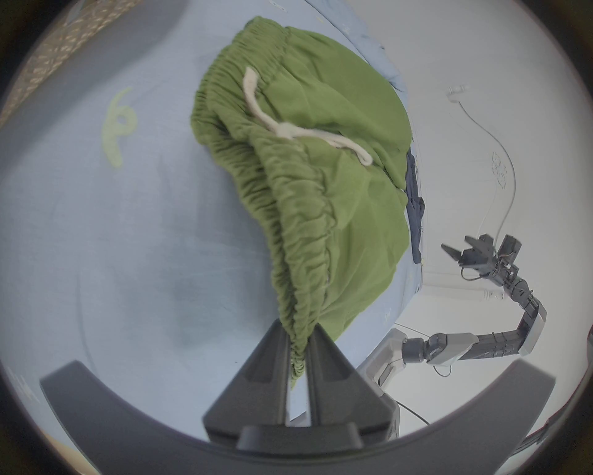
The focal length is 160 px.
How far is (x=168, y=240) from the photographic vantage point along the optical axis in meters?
0.074

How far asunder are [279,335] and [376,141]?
224 millimetres

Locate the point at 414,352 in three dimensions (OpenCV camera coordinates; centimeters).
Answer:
(34.0, 34.1, 34.2)

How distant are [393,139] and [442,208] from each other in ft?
2.935

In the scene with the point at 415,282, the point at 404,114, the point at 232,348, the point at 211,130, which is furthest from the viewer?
the point at 415,282

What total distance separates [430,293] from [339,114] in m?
1.028

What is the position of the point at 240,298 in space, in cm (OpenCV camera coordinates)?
(-4.2, 4.3, 10.4)

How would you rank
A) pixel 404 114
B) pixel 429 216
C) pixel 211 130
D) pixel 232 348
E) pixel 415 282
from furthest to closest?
pixel 429 216 → pixel 415 282 → pixel 404 114 → pixel 232 348 → pixel 211 130

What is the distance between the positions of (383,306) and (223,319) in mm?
344

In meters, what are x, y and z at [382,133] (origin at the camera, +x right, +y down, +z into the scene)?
(0.105, -0.131, 0.165)

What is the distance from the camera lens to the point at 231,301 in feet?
0.327

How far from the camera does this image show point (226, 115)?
0.237 ft

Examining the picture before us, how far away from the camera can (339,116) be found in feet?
0.392

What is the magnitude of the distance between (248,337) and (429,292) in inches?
40.66

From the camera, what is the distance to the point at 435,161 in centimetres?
76.4

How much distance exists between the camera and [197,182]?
0.277 ft

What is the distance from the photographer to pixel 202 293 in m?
0.087

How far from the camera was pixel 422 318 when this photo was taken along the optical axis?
20.84 inches

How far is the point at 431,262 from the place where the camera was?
75.8 cm

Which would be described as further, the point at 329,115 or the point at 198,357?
the point at 329,115

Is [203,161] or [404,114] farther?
[404,114]

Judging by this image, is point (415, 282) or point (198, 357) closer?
point (198, 357)

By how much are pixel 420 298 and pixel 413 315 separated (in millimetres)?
220
